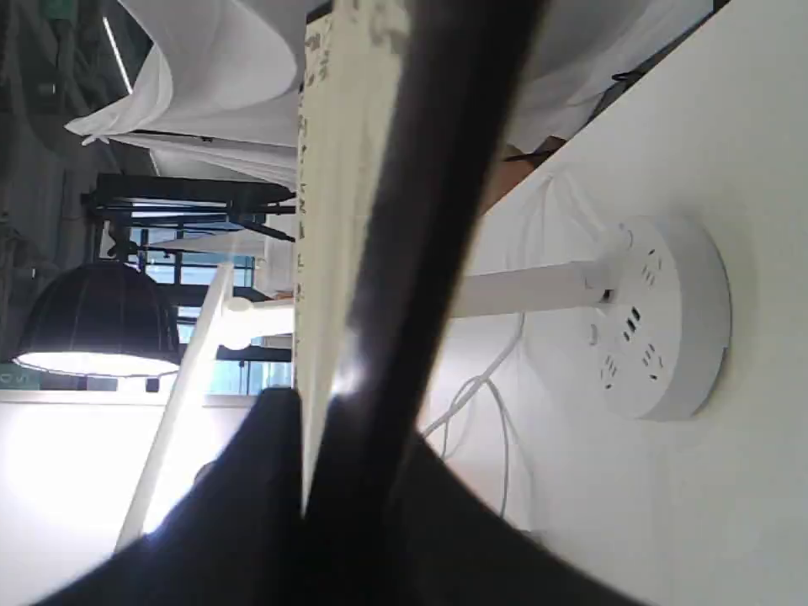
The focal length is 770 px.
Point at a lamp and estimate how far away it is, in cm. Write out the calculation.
Pixel: (99, 331)
Opposite edges: (28, 319), (175, 319)
Span in pixels = 175 - 28 = 147 px
Physical span ≈ 66.0 cm
Distance = focal length · physical span / span in pixels = 770 · 66.0 / 147 = 345.7 cm
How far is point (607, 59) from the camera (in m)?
2.000
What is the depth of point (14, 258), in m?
5.033
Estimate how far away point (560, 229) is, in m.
0.738
